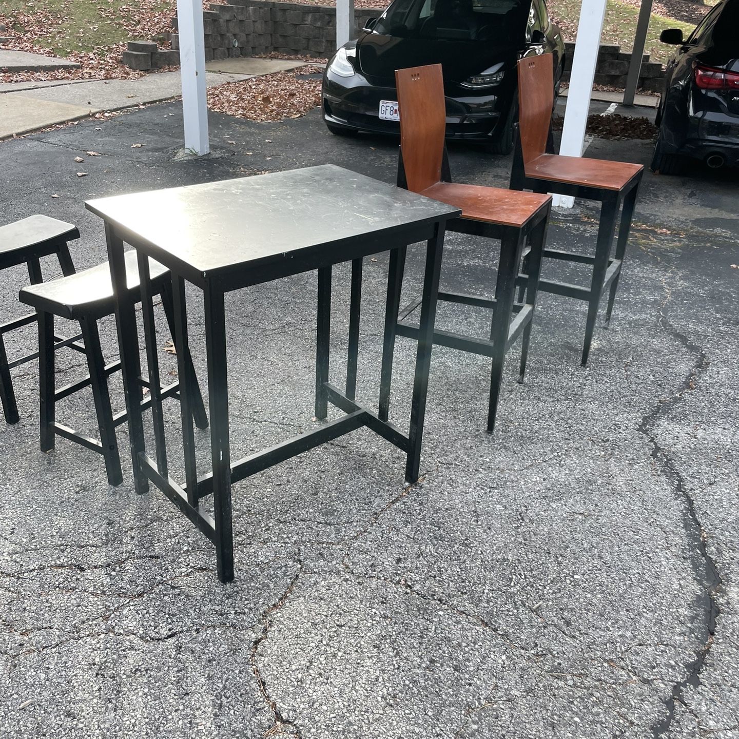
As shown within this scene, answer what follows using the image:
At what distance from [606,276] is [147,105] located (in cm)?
700

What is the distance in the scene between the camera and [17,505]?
8.22 feet

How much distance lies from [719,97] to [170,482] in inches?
227

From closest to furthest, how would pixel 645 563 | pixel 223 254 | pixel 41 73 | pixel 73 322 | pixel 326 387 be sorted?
pixel 223 254, pixel 645 563, pixel 326 387, pixel 73 322, pixel 41 73

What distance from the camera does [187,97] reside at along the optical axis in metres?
6.51

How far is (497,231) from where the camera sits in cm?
279

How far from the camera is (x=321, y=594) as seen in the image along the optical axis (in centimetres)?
223

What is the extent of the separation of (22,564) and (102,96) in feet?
26.8

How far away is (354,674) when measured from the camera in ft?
6.44

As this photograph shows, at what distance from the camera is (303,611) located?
2158mm

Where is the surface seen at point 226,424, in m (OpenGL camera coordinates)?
(-0.42, -0.16, -2.09)

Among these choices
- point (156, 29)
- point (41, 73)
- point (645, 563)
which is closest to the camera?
point (645, 563)

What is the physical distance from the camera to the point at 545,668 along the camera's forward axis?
6.59 ft

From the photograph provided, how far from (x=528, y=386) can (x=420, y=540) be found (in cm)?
129

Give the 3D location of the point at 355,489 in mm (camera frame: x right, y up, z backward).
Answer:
(-54, -460, -2709)

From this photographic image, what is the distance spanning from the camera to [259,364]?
11.6 feet

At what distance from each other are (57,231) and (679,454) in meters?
2.74

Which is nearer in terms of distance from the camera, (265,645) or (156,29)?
(265,645)

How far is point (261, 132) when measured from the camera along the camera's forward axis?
25.7 feet

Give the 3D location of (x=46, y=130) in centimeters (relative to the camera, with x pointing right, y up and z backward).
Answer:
(-340, 251, -742)

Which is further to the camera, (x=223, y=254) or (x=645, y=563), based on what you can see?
(x=645, y=563)

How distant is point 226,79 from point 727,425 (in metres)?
9.31

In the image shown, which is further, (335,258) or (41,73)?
(41,73)
